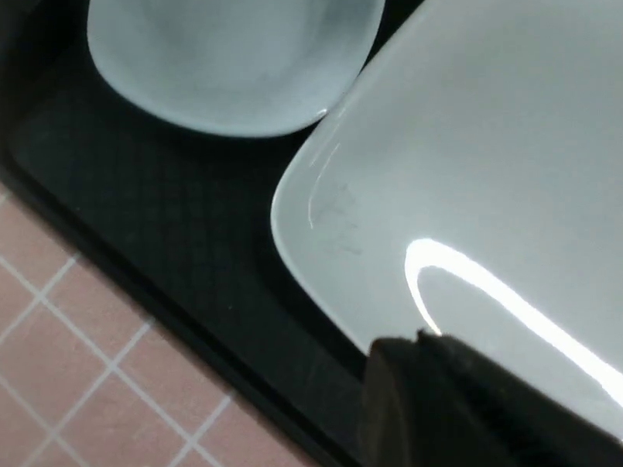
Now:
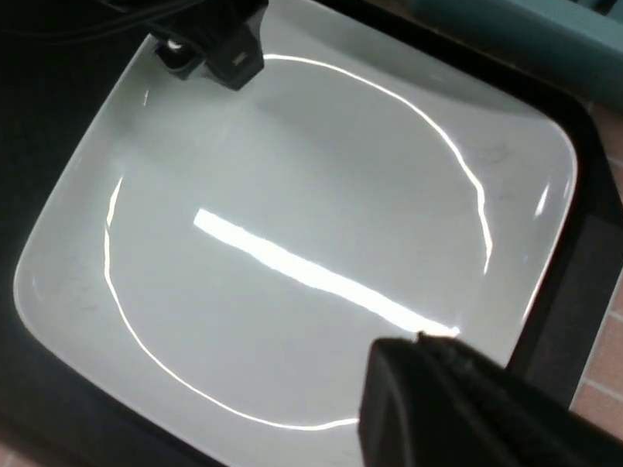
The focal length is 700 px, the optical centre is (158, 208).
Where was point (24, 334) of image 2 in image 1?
[265, 265]
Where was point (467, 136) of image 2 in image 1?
out of view
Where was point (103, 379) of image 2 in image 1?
[360, 337]
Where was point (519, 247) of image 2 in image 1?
out of view
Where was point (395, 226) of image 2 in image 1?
out of view
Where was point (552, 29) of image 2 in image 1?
out of view
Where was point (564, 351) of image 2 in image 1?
out of view
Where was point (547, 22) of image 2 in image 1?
out of view
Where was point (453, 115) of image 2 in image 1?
out of view
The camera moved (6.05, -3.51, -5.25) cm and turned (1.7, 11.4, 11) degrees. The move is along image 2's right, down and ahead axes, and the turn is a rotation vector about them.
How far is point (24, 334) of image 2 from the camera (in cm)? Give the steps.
Match in image 1: (265, 265)
Lens distortion: small
Corrected for the turn = (265, 265) rotated by (-1.7, -11.4, -11) degrees = (137, 277)
Shift in x = 137 - 24 = 113 px
Pixels from centre = 137 - 158 = -21 px
Depth = (focal length × move right - pixels from centre × move ahead) / shift = (700 × 6.05 - (-21) × (-5.25)) / 113 = (4235 - 110.25) / 113 = 4124.75 / 113 = 36.5 cm
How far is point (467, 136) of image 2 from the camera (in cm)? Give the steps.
Match in image 1: out of view, so can't triangulate
Estimated depth ≈ 38.4 cm
